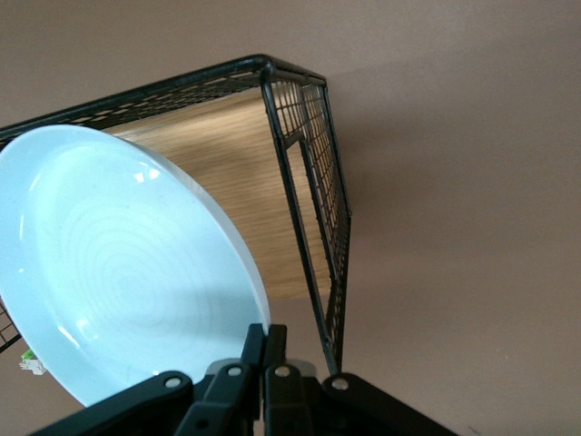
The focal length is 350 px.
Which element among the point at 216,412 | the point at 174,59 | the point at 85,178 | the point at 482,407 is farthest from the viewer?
the point at 482,407

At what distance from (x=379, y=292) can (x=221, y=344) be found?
0.29m

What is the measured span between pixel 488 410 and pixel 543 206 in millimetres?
290

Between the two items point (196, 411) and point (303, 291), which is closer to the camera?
point (196, 411)

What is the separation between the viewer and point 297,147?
227 millimetres

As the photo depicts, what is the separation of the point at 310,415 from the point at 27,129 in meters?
0.17

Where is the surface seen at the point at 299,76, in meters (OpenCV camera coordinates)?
(0.004, -0.082, 0.202)

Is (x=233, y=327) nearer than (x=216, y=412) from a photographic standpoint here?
No

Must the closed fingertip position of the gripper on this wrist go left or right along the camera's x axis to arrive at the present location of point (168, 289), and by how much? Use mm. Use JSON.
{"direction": "left", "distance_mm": 55}

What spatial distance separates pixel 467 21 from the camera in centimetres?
32.0

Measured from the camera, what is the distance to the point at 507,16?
31.4cm

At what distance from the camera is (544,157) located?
1.145ft

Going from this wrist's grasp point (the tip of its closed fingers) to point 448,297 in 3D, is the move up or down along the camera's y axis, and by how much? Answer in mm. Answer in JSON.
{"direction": "down", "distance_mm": 34}

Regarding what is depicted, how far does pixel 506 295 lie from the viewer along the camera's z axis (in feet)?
1.33

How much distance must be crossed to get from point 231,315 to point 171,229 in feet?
0.17

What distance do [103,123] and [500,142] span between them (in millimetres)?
353

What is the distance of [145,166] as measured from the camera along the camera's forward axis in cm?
15.6

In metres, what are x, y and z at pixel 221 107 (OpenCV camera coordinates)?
(-0.046, -0.072, 0.227)

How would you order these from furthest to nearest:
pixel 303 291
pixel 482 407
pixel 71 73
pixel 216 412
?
1. pixel 482 407
2. pixel 71 73
3. pixel 303 291
4. pixel 216 412

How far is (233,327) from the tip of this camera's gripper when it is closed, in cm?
2.6

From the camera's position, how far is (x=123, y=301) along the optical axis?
20.0 cm

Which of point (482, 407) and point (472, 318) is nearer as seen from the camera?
point (472, 318)

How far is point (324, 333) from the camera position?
0.588ft

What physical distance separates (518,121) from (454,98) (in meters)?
0.07

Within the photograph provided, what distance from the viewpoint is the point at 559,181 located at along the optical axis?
0.35 metres

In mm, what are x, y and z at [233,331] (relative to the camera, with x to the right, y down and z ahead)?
(-31, 58, 181)

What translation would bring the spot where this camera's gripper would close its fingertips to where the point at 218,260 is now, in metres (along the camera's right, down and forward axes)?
(-0.025, -0.040, 0.006)
